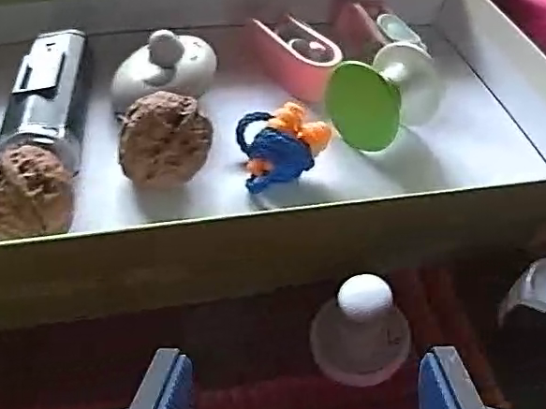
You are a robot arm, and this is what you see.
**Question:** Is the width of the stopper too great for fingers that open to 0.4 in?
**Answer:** Yes.

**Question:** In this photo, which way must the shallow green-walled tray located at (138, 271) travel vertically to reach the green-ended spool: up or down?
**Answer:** up

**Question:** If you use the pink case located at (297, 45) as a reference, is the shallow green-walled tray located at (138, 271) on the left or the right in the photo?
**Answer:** left

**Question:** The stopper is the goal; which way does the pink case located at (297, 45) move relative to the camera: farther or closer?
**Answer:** closer

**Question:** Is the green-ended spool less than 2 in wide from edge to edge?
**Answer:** Yes.

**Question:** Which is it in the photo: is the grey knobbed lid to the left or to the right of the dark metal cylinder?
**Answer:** right

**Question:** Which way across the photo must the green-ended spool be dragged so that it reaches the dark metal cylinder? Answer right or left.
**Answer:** left

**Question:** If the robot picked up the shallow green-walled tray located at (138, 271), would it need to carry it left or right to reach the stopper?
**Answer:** right

